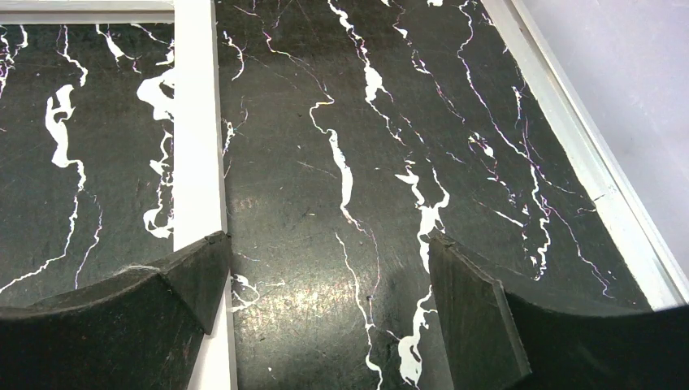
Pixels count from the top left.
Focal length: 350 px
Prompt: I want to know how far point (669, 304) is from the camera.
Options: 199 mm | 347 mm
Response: 199 mm

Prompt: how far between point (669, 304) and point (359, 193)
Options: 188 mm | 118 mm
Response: 188 mm

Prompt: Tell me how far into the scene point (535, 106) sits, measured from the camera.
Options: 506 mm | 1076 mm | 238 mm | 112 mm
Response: 238 mm

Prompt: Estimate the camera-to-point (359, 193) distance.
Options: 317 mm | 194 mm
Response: 194 mm

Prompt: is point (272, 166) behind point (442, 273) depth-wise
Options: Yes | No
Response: Yes

